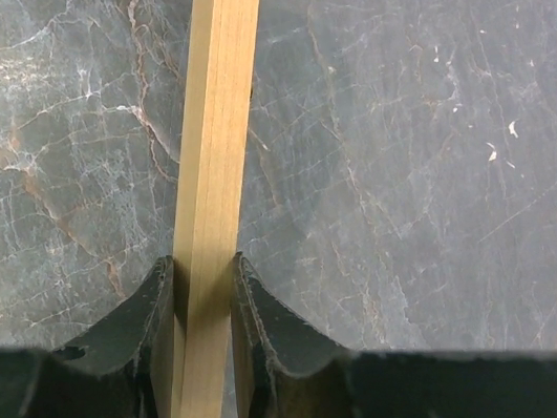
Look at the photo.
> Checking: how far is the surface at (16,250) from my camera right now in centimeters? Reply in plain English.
I'd say 16.3 centimeters.
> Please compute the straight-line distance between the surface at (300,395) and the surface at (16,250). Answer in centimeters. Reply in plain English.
About 15.8 centimeters, straight-line.
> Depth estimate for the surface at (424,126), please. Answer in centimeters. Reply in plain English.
Roughly 27.3 centimeters.
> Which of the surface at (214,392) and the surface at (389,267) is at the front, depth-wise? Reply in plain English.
The surface at (214,392) is closer.
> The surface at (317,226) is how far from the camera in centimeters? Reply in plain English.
Close to 23.6 centimeters.
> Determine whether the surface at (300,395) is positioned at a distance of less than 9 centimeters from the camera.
yes
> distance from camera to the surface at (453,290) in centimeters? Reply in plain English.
It's roughly 28.7 centimeters from the lens.
